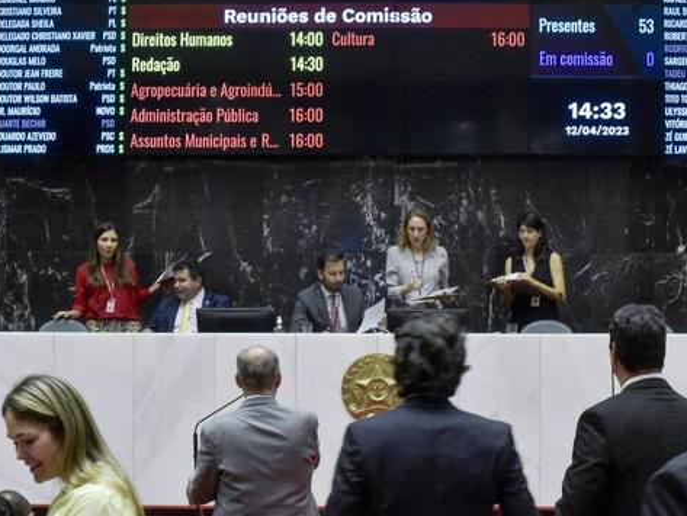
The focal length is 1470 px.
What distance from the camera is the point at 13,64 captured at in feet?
39.3

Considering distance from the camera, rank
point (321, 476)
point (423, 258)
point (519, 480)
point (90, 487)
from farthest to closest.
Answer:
point (423, 258)
point (321, 476)
point (519, 480)
point (90, 487)

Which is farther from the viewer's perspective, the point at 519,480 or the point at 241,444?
the point at 241,444

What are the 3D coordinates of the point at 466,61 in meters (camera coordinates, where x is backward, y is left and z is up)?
(-11.78, -0.98, 1.56)

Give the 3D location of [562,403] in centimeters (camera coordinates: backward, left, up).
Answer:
(-887, -132, -88)

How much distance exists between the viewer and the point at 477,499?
156 inches

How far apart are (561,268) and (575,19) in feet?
6.54

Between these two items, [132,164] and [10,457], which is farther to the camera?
[132,164]

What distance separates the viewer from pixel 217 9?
1183 centimetres

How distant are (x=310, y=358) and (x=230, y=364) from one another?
50 centimetres

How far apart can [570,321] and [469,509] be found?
25.7ft

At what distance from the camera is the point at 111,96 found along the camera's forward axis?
11.8 metres

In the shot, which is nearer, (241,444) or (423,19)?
(241,444)

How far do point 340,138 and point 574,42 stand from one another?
2.00m

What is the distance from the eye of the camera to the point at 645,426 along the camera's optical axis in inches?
163

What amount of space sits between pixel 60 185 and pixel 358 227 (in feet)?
8.32

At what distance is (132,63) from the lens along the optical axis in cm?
1180

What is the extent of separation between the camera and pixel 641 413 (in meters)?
4.16

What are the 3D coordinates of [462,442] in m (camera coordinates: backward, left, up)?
(-3.98, -0.32, -0.50)

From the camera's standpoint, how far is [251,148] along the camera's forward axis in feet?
38.8

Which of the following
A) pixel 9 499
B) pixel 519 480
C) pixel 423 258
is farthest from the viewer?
pixel 423 258

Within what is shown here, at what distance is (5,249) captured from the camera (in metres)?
12.5

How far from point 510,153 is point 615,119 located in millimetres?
867
